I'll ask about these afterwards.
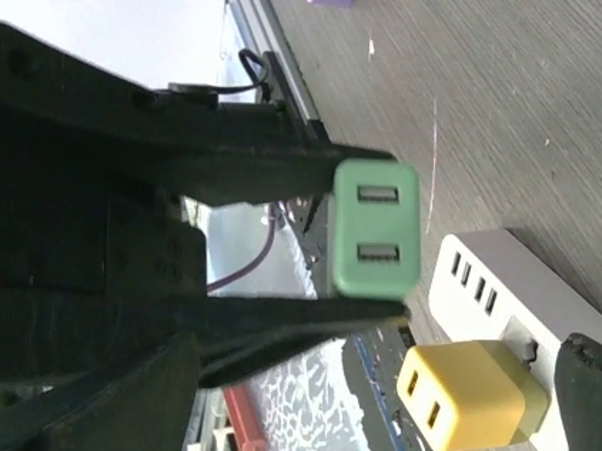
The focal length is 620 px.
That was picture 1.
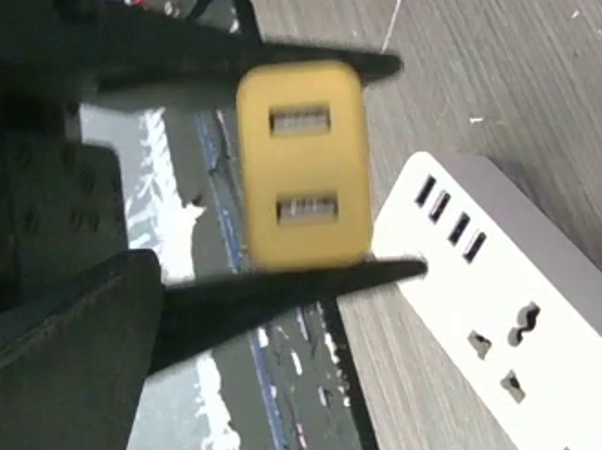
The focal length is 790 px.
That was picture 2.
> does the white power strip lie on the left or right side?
Right.
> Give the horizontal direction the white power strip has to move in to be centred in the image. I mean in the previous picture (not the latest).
Left.
